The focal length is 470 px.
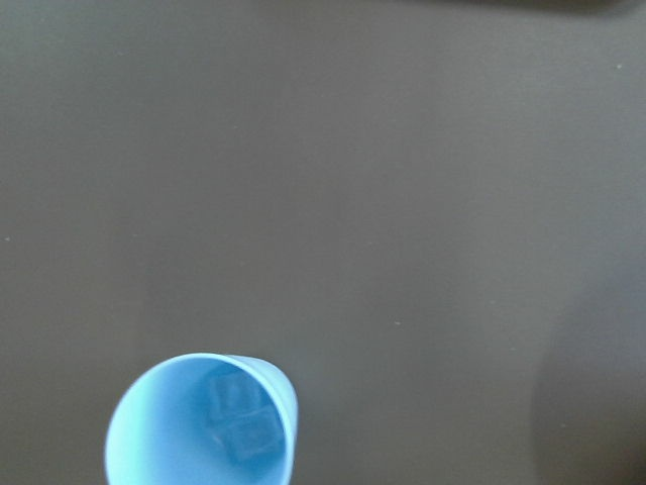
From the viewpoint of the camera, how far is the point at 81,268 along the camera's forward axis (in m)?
0.288

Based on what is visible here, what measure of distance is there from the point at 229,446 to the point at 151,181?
0.164 meters

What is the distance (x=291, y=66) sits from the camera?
295mm

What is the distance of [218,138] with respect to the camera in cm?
29.2

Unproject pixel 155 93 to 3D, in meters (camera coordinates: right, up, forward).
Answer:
(-0.108, 0.095, 0.300)

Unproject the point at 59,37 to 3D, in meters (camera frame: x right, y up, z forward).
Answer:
(-0.178, 0.136, 0.312)

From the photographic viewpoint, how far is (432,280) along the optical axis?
0.883 feet

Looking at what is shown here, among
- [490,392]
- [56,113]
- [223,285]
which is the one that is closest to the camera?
[490,392]

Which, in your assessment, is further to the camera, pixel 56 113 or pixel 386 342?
pixel 56 113

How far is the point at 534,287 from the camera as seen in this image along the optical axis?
264 mm

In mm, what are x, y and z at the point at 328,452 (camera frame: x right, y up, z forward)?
(2, -118, 261)

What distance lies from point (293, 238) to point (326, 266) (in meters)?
0.026

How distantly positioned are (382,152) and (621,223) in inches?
5.58

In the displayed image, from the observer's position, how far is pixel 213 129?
0.962ft

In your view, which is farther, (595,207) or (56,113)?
(56,113)

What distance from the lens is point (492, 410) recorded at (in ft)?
0.841

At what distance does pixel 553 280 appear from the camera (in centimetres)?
26.3

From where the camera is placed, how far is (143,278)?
11.17 inches

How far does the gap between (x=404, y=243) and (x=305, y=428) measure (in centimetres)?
12.0

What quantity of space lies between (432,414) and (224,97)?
0.745 feet

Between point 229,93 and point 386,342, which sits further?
point 229,93

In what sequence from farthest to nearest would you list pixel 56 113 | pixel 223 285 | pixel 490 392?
pixel 56 113 > pixel 223 285 > pixel 490 392

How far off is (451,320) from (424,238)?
49mm
